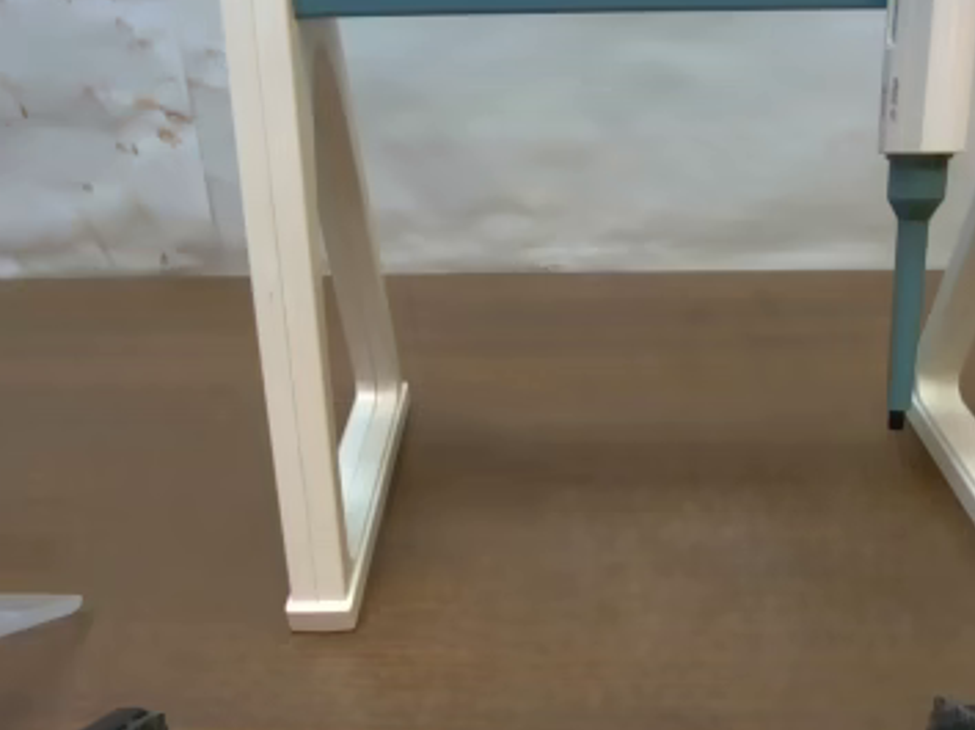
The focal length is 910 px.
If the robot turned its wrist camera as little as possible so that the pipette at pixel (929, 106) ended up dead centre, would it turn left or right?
right
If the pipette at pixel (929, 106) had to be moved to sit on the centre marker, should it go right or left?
left
